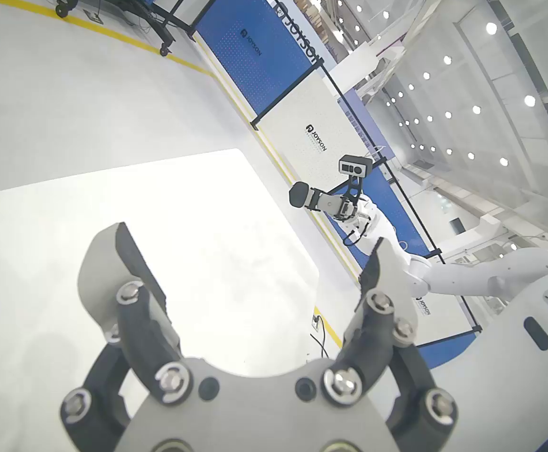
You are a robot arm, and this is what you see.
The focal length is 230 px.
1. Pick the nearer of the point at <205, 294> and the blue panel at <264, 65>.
point at <205, 294>
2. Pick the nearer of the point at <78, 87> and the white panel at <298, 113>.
point at <78, 87>
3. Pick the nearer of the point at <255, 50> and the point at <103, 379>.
point at <103, 379>
